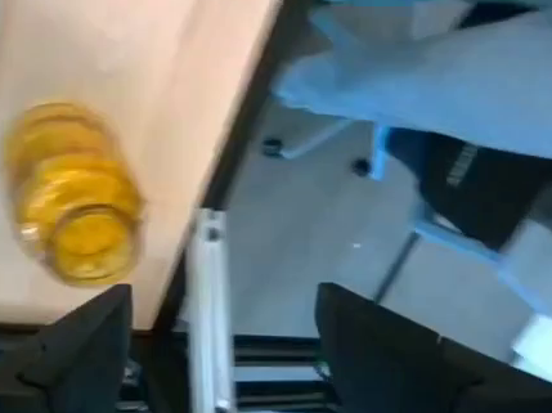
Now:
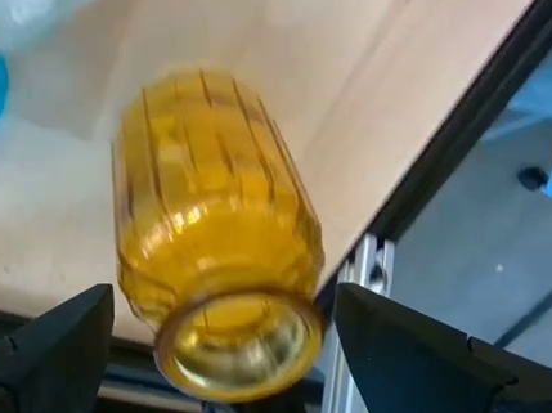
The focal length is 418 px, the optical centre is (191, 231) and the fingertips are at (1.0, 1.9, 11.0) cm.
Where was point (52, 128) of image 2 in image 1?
out of view
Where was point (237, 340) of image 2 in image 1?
[98, 259]
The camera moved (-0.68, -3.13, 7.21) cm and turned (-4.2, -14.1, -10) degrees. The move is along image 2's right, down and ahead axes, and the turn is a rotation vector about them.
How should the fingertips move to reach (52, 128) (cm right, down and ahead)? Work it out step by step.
Same point in image 1: out of view, so can't triangulate
Depth ≈ 17.0 cm
Right of the camera = (x - centre x) × depth / focal length = (52 - 191) × 17.0 / 418 = -5.7 cm
Down from the camera = (y - centre y) × depth / focal length = (128 - 231) × 17.0 / 418 = -4.2 cm
From the fingertips = (right, down, depth) - fingertips = (-5.7, -4.2, 17.0) - (1.0, 1.9, 11.0) = (-6.7, -6.1, 6.0) cm
Would closing now pinch that exact spot? no
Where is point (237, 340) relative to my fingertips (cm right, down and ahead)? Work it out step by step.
Same point in image 1: (98, 259)
Lens distortion: small
Corrected for the turn = (98, 259) rotated by (4.2, 14.1, 10) degrees = (201, 221)
Shift in y = 221 - 340 = -119 px
Pixels from centre = 221 - 231 = -10 px
Depth = (focal length × move down - pixels from centre × move ahead) / shift = (418 × (-3.13) - (-10) × 7.21) / (-119) = (-1308.34 - (-72.1)) / (-119) = -1236.24 / (-119) = 10.4 cm
Right of the camera = (x - centre x) × depth / focal length = (237 - 191) × 10.4 / 418 = 1.1 cm
Down from the camera = (y - centre y) × depth / focal length = (340 - 231) × 10.4 / 418 = 2.7 cm
From the fingertips = (right, down, depth) - fingertips = (1.1, 2.7, 10.4) - (1.0, 1.9, 11.0) = (0.1, 0.8, -0.6) cm
Would closing now pinch that exact spot? yes
